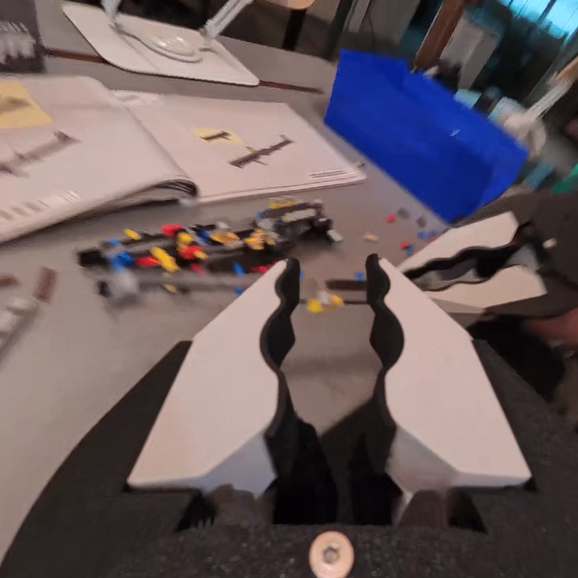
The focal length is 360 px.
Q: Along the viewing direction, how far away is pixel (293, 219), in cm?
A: About 32.7 cm.
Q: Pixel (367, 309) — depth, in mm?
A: About 334 mm.
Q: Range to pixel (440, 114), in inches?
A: About 25.2 in.
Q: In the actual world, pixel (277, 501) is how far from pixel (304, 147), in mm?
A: About 443 mm.
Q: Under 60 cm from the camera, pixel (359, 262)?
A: Yes.
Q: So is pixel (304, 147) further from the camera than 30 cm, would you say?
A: Yes.
